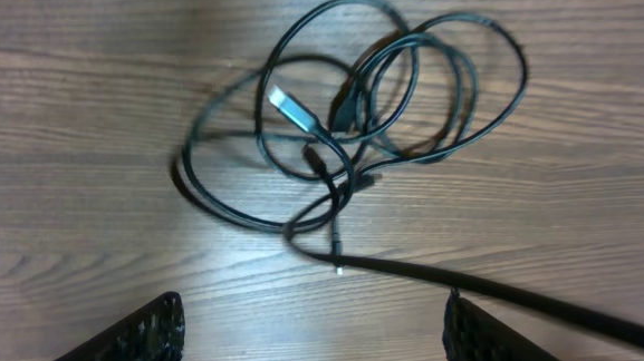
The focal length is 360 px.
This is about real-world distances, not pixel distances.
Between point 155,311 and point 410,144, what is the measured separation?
0.254 m

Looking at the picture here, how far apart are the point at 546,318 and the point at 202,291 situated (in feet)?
1.286

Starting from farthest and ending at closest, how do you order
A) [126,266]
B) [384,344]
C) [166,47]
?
[384,344], [126,266], [166,47]

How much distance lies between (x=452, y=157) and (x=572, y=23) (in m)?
0.132

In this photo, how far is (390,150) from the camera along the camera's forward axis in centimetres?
30.0

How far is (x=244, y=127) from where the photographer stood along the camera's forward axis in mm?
275

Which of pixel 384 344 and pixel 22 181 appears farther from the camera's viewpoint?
pixel 384 344

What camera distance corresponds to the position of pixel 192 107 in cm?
26.3

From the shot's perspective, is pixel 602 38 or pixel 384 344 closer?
pixel 602 38

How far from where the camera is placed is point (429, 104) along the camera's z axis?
0.288 meters

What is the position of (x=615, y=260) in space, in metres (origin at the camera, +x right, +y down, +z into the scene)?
(0.325, 0.088, 0.399)

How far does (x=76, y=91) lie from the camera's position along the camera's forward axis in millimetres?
247

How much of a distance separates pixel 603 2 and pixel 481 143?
13.2 centimetres

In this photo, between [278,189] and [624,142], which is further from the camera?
[624,142]

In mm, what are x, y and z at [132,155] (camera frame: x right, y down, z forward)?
(-143, -19, 271)

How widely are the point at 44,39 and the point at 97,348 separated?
0.249 m

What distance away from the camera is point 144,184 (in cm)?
28.3

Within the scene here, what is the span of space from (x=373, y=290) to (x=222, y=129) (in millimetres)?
216

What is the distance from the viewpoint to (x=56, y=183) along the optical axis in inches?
10.70

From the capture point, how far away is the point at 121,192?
0.282 m

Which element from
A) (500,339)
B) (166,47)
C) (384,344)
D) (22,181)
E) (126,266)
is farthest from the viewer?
(384,344)

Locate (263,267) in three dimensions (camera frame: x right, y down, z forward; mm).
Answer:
(-54, 81, 334)

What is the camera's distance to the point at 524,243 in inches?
14.50
